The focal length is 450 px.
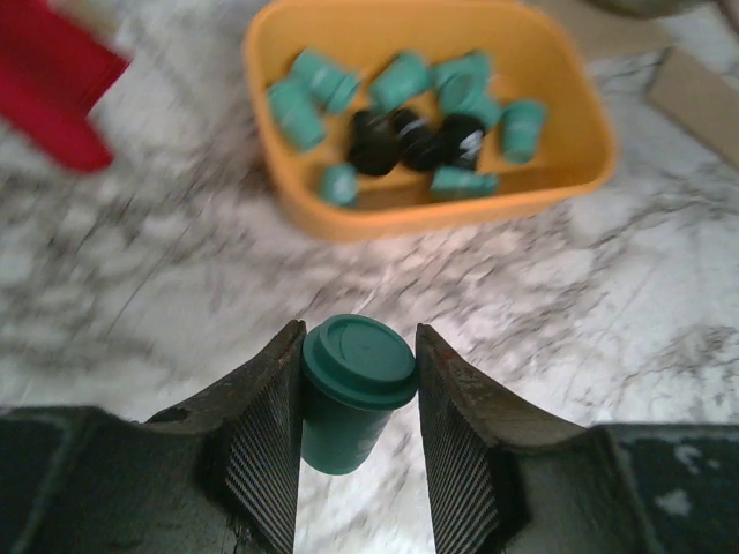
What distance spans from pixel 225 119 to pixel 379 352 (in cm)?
25.0

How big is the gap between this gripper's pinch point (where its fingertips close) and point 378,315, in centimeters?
15.1

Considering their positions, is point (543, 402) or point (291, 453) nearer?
point (291, 453)

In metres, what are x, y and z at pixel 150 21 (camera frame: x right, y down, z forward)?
(-0.160, -0.189, 0.328)

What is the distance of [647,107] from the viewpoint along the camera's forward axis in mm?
442

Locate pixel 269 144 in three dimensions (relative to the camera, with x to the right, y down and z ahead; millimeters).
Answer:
(-54, -73, 245)

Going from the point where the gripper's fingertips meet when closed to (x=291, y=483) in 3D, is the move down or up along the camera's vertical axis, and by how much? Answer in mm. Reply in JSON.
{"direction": "down", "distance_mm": 33}

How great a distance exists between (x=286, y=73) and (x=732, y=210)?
1.403ft

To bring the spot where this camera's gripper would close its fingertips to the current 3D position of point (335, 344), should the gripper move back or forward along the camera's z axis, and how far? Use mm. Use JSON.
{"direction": "back", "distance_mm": 18}

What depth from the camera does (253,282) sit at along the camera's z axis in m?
0.285

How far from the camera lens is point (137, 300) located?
264 millimetres

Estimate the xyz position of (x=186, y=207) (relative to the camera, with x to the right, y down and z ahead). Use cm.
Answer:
(-11.7, -4.6, 29.0)

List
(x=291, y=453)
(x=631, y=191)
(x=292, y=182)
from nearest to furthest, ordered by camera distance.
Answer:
(x=291, y=453)
(x=292, y=182)
(x=631, y=191)

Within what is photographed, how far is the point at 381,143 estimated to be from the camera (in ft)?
0.994

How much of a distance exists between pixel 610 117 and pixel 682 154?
84 mm

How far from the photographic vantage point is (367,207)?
0.319 metres

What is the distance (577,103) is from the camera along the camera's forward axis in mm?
338

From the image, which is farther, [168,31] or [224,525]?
[168,31]

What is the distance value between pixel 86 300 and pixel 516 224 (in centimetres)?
30.0

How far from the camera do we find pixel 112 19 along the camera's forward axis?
12.54 inches

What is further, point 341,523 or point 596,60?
point 596,60

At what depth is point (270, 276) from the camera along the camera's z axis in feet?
0.950

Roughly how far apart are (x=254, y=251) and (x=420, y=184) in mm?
132

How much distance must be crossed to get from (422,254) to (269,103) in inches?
5.72

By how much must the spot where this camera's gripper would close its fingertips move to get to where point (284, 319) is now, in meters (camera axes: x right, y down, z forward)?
(-0.047, 0.007, 0.133)

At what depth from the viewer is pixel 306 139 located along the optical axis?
30.1 centimetres

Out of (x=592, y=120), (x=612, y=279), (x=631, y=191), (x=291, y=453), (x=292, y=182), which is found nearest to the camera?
(x=291, y=453)
